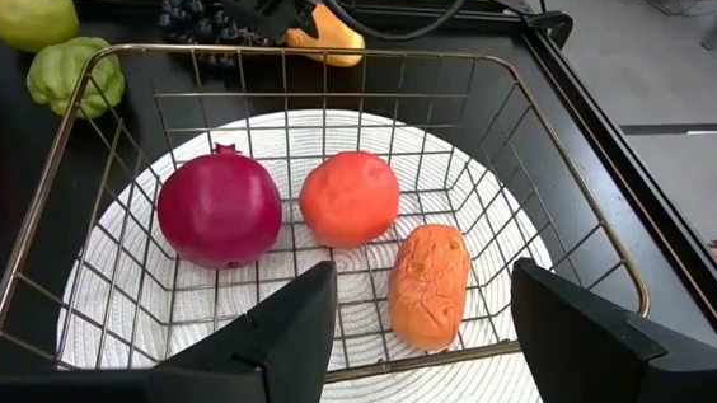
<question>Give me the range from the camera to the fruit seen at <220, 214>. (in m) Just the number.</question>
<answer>0.262</answer>
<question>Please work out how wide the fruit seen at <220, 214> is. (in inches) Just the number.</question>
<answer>3.0</answer>
